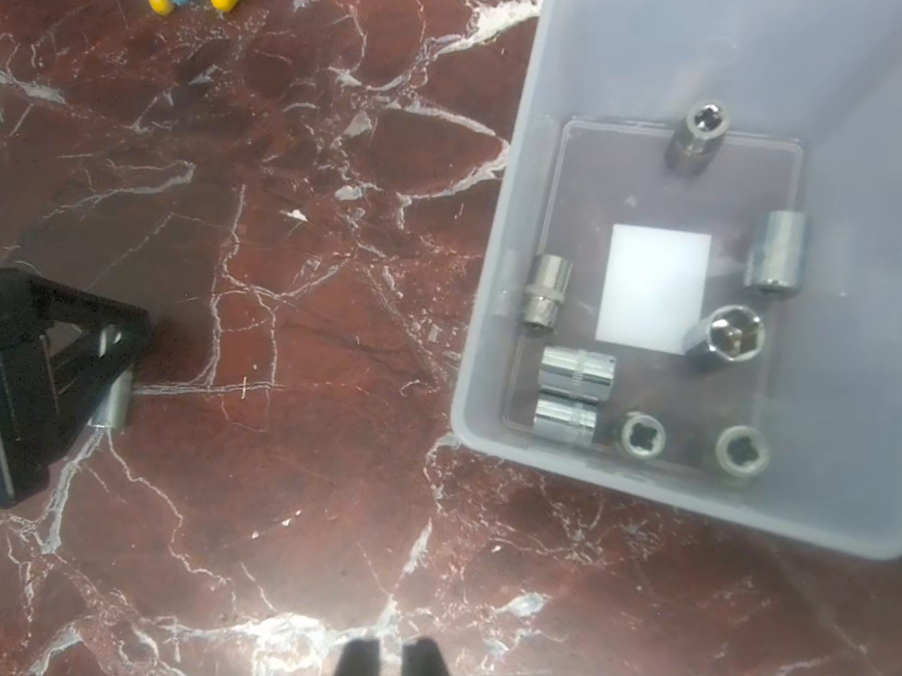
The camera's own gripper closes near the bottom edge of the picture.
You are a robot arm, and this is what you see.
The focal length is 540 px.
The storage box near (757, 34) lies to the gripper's right.
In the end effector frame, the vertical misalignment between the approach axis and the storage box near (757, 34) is 9.7 centimetres up.
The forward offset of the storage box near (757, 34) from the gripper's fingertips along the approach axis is 13.4 centimetres.
